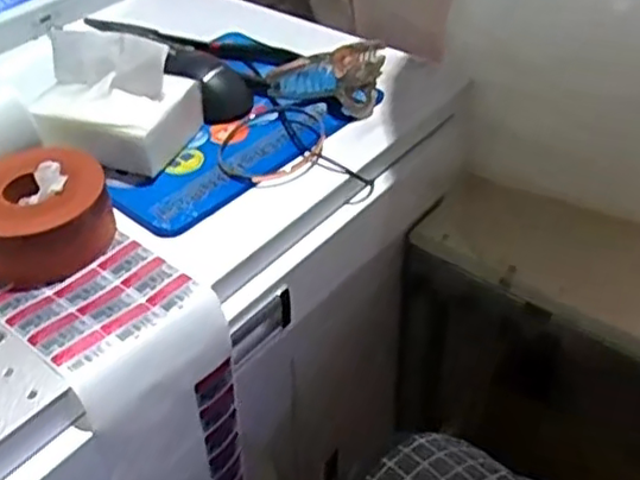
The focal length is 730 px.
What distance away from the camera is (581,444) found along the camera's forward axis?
0.718 metres

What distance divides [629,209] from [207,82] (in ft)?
1.239

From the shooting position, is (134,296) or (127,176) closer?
(134,296)

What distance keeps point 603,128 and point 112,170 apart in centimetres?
37.7

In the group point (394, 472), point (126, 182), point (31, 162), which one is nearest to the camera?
point (394, 472)

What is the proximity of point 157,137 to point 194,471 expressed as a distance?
0.245 metres

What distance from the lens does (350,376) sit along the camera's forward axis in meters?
0.762

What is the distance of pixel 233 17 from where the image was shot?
83.8 cm

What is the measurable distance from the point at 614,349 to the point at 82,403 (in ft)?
1.403

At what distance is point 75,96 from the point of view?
1.864 feet

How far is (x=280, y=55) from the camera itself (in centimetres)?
69.3

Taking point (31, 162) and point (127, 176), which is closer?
point (31, 162)

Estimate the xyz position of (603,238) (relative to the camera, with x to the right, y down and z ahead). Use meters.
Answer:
(0.253, -0.002, 0.667)

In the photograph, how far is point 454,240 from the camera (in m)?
0.674

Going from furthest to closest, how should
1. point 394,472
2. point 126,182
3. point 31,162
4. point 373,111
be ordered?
point 373,111 → point 126,182 → point 31,162 → point 394,472

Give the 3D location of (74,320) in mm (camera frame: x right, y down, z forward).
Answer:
(-153, 50, 448)

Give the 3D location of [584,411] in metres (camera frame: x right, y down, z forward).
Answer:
(0.243, 0.158, 0.686)

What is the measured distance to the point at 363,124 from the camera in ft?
1.994

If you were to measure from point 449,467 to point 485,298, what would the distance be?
24.4 centimetres

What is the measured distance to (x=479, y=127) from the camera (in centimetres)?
62.1

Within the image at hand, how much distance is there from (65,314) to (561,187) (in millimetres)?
428

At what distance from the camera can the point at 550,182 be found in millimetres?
645

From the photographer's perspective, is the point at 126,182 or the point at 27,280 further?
the point at 126,182
